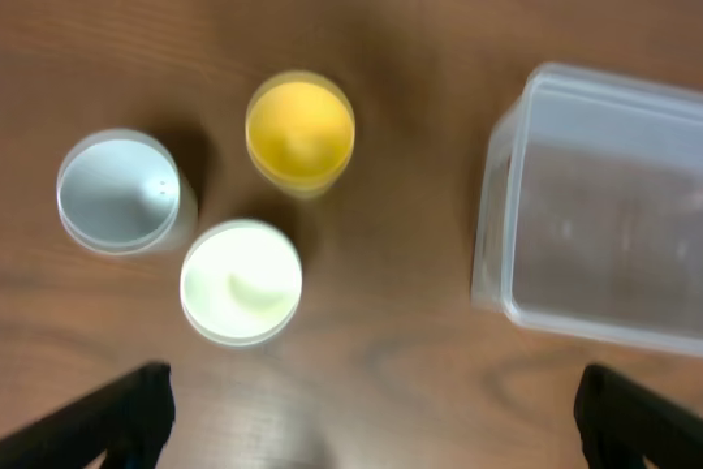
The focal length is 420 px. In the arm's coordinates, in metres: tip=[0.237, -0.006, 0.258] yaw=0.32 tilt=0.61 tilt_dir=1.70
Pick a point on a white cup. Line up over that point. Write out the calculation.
White cup: pixel (242, 267)
Going straight down, the gripper lands at: (325, 319)
Gap right in the image: about -0.068 m
Gap up in the image: about 0.042 m
Image right, in the arm's axes = (cos(yaw), sin(yaw)) = (cos(0.32), sin(0.32)) = (0.949, 0.315)
Image up, in the arm's axes = (-sin(yaw), cos(yaw)) = (-0.315, 0.949)
Move = gap right * image right + gap up * image up = -0.068 * (0.949, 0.315) + 0.042 * (-0.315, 0.949) = (-0.078, 0.018) m
New position = tip + move = (0.237, -0.006) + (-0.078, 0.018) = (0.159, 0.012) m
Distance to move = sqrt((-0.078)^2 + 0.018^2) = 0.080 m
Lined up before the move (within 0.02 m)? 0.080 >= 0.02, so no
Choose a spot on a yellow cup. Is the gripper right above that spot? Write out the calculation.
Yellow cup: pixel (301, 115)
Going straight down, the gripper lands at: (325, 319)
Gap right in the image: about -0.024 m
Gap up in the image: about 0.161 m
Image right, in the arm's axes = (cos(yaw), sin(yaw)) = (cos(0.32), sin(0.32)) = (0.949, 0.315)
Image up, in the arm's axes = (-sin(yaw), cos(yaw)) = (-0.315, 0.949)
Move = gap right * image right + gap up * image up = -0.024 * (0.949, 0.315) + 0.161 * (-0.315, 0.949) = (-0.073, 0.145) m
New position = tip + move = (0.237, -0.006) + (-0.073, 0.145) = (0.164, 0.139) m
Distance to move = sqrt((-0.073)^2 + 0.145^2) = 0.162 m
Lined up (within 0.02 m)? 0.162 >= 0.02, so no
